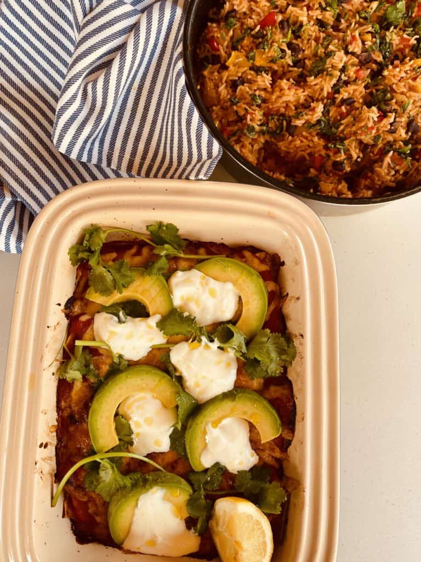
length estimate for the avocado slice at (230, 410) = 72 mm
larger physical object the fresh cilantro sprig at (121, 267) or the cilantro leaf at (200, 493) = The fresh cilantro sprig
the white sour cream at (159, 528) measured width = 56 mm
